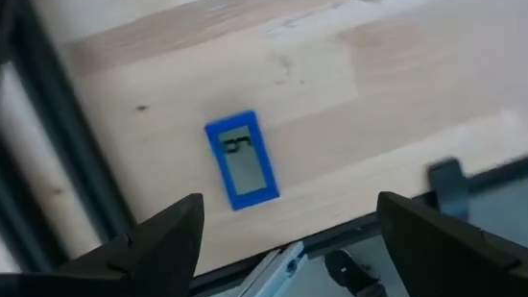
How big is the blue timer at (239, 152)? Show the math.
True size ≈ 6.2 cm
Edges: (229, 117), (256, 203)
Size in the image = √((256 − 229)² + (203 − 117)²) = 90 px
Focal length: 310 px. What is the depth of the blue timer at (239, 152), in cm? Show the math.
Distance from the camera = focal length × true size ÷ size in the image = 310 × 6.2 ÷ 90 = 21.4 cm
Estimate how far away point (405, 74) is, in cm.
22.2
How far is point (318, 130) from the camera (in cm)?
22.3
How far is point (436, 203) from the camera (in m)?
0.242
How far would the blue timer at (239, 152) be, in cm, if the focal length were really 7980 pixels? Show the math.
Distance from the camera = focal length × true size ÷ size in the image = 7980 × 6.2 ÷ 90 = 549.7 cm
